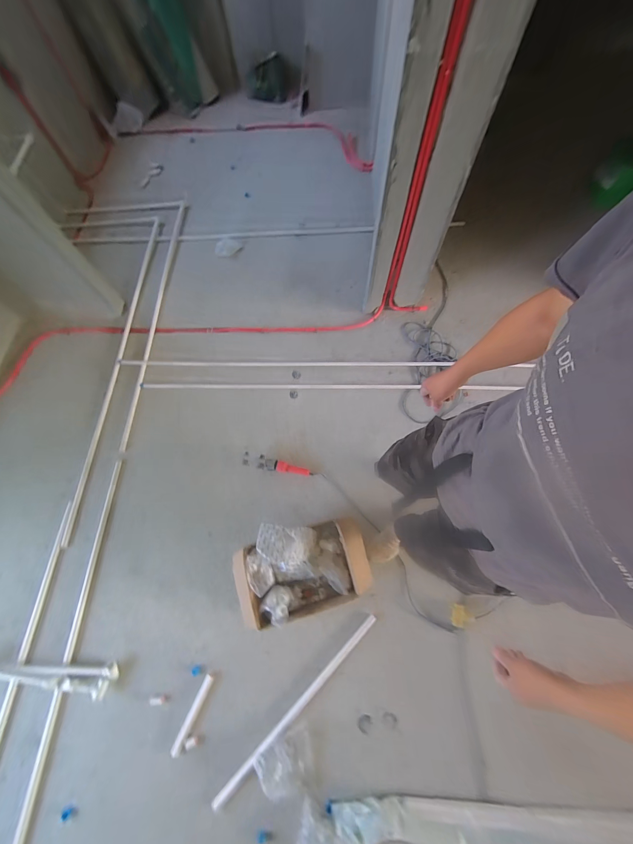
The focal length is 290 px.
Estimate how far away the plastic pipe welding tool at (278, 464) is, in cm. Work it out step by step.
Edge pixels: (242, 458), (313, 473)
Real size parallel to the image plane ≈ 37.2 cm
Size in the image = √((313 - 242)² + (473 - 458)²) = 73 px
Depth = focal length × real size / size in the image = 290 × 37.2 / 73 = 147.8 cm
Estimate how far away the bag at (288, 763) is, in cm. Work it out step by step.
Edge pixels: (287, 731), (287, 799)
Real size parallel to the image plane ≈ 24.9 cm
Size in the image = 799 - 731 = 68 px
Depth = focal length × real size / size in the image = 290 × 24.9 / 68 = 106.2 cm
